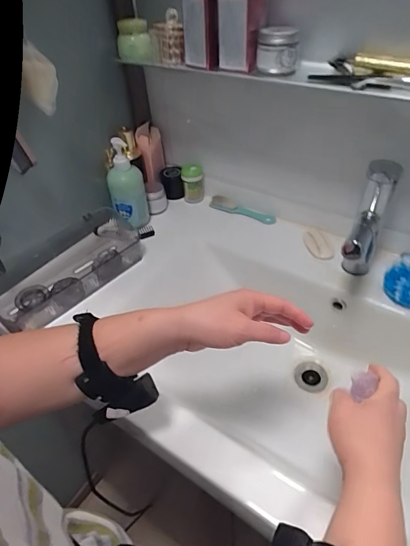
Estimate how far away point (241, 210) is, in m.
0.830
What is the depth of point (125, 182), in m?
0.736
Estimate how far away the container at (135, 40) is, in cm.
63.4
